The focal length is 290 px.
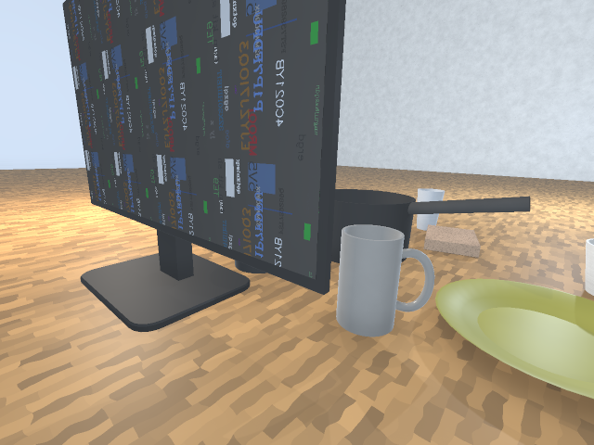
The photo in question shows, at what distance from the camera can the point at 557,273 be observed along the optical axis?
521mm

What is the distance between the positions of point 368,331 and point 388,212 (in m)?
0.24

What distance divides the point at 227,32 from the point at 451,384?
1.227 ft

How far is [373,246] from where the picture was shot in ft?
0.99

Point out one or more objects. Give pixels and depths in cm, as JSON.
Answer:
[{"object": "monitor", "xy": [209, 142], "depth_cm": 30.8}, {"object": "mug", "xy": [375, 279], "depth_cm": 31.0}, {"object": "box", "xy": [452, 241], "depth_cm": 60.7}]

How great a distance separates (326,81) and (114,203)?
0.46 m

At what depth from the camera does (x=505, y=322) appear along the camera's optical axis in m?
0.35

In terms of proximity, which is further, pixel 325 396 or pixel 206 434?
pixel 325 396

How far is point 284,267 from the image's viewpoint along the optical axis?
10.51 inches

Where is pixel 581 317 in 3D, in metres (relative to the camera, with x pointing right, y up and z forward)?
(0.350, -0.117, 0.360)

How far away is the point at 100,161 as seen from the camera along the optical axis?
0.52m

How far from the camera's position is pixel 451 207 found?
472 millimetres

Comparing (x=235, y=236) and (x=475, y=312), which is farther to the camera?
(x=475, y=312)

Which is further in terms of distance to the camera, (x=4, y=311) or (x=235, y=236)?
(x=4, y=311)

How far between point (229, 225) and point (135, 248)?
37.7 cm

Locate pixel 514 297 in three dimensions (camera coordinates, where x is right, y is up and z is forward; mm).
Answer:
(301, -103, 404)

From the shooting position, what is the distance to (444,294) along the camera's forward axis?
1.266ft

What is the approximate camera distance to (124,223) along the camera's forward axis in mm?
772
